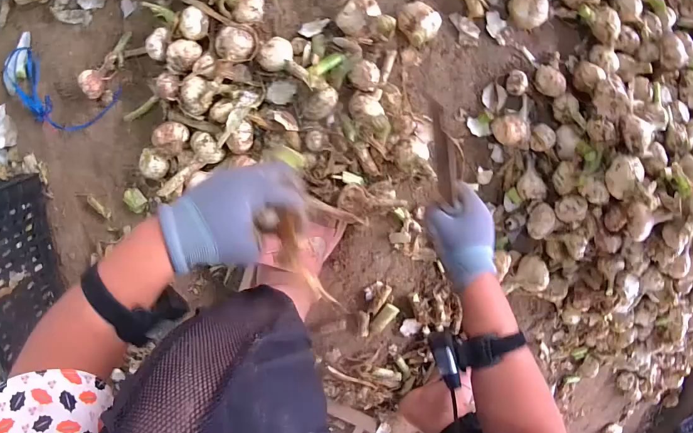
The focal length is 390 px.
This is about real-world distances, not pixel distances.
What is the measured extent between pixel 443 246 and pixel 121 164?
475 millimetres

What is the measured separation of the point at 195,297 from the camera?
1.918 feet

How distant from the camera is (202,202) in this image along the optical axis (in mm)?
312

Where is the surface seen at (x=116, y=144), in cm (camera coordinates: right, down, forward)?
(-34.9, -11.2, 50.6)

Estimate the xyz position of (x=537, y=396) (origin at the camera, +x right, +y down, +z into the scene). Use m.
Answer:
(0.193, 0.179, 0.321)

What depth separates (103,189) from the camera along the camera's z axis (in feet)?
1.72

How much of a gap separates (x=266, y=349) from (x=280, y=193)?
0.15 meters

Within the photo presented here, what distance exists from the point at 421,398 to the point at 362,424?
0.14m

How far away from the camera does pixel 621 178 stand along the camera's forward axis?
0.43m

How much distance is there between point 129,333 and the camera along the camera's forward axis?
0.28 meters

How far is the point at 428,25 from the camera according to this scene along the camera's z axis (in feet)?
1.43

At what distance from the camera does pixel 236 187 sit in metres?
0.32

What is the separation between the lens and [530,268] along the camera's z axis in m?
0.56

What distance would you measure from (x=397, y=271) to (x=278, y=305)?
26.2 cm

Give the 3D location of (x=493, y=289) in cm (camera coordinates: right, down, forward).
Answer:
(16.5, 8.1, 40.5)

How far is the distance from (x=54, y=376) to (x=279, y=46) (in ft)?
1.40

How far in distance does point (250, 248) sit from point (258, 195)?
4.7 cm

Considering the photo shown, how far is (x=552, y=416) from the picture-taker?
0.31 m
